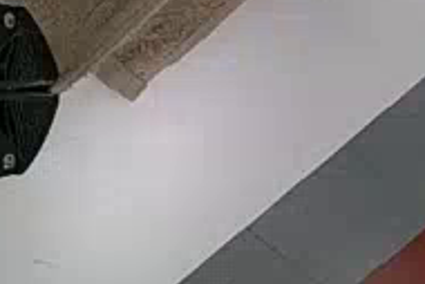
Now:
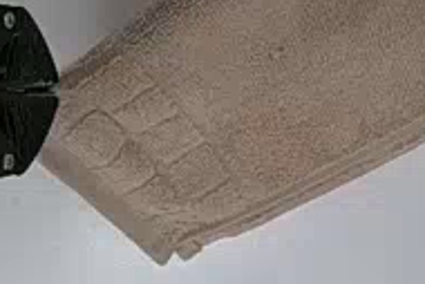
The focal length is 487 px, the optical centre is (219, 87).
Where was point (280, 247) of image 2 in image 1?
[249, 40]
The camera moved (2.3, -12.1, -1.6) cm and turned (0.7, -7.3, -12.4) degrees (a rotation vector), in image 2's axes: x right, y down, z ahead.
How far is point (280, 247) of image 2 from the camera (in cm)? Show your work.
Same point in image 1: (249, 40)
Lens distortion: small
Corrected for the turn = (249, 40) rotated by (-0.7, 7.3, 12.4) degrees = (321, 60)
Parallax in y = 60 - 247 = -187 px
Pixels from centre = 60 - 87 = -27 px
Depth = (focal length * move down - pixels from centre * move ahead) / parallax = (487 * (-12.1) - (-27) * (-1.6)) / (-187) = (-5892.7 - 43.2) / (-187) = -5935.9 / (-187) = 31.7 cm
